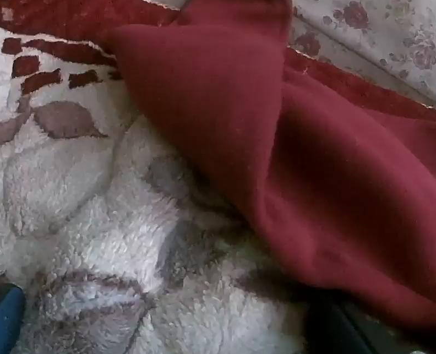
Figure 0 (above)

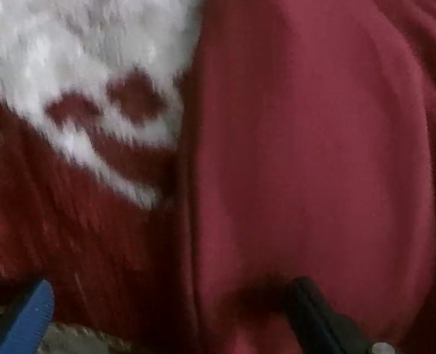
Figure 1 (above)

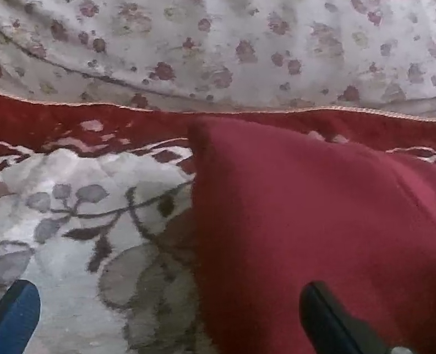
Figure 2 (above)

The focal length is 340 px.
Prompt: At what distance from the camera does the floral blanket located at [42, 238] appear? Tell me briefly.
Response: Roughly 237mm from the viewpoint.

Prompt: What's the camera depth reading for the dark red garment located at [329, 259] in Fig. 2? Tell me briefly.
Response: It's about 158mm away.

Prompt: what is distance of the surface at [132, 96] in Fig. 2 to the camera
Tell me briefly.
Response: I'd estimate 441mm.

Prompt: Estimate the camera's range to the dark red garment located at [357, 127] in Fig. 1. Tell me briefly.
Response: 138mm or so.

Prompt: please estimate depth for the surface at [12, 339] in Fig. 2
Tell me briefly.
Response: Roughly 78mm.

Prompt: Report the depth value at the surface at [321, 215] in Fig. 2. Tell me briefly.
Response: About 174mm.

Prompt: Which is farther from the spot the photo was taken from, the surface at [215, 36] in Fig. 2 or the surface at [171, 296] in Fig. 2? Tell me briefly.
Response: the surface at [215, 36] in Fig. 2

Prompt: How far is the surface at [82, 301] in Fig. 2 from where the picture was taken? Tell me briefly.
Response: It's about 196mm away.

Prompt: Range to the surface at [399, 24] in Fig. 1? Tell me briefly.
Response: Roughly 183mm from the viewpoint.

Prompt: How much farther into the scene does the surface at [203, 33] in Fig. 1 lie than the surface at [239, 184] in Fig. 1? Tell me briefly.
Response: Approximately 25mm.

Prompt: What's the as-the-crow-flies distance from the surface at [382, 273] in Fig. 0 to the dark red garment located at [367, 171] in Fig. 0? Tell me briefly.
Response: That's roughly 36mm.

